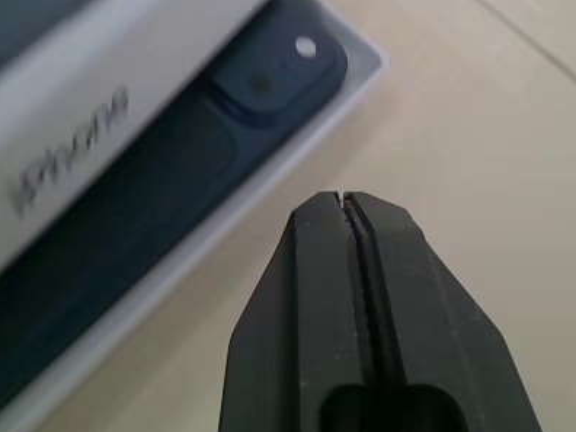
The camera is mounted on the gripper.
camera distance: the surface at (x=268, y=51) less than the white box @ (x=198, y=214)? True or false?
False.
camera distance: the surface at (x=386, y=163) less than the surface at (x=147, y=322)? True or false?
False.
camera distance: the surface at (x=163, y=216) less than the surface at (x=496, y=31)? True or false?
True.
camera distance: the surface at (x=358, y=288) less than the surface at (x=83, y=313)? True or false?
True.
